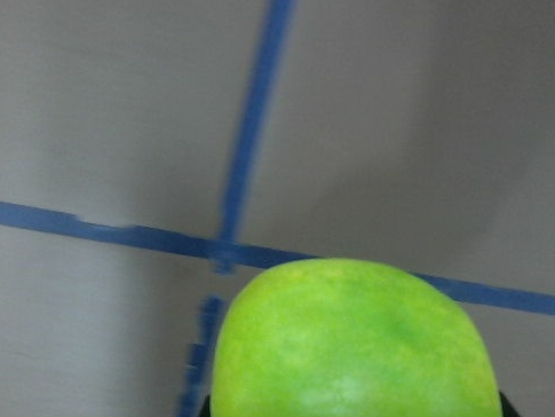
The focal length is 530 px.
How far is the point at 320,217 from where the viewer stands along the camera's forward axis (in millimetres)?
229

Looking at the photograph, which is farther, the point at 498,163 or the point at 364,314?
the point at 498,163

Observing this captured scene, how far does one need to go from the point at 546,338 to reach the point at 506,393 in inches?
1.33

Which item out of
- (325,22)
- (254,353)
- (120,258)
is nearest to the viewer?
(254,353)

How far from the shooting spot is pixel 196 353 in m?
0.243

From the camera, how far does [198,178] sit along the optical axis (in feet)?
0.733

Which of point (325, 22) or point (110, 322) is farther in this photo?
point (110, 322)

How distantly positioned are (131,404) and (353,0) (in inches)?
7.94

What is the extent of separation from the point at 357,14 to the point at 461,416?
0.152 meters

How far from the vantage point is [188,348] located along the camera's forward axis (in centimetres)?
24.2

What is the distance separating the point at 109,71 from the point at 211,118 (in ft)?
0.139

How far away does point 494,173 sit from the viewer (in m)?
0.226

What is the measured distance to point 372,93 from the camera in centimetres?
21.7

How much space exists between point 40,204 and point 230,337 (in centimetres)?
11.8

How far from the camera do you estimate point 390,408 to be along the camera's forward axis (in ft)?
0.420

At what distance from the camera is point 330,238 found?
23.1cm

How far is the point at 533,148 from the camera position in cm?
22.4

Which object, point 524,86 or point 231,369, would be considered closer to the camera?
point 231,369

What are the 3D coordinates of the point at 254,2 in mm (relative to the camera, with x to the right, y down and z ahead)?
(-9, -79, 207)

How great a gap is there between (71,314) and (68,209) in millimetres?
48

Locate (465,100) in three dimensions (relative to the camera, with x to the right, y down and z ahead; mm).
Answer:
(78, -45, 218)

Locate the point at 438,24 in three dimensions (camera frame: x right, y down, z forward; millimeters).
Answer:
(64, -73, 211)

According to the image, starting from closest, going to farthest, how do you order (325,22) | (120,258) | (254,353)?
(254,353) → (325,22) → (120,258)
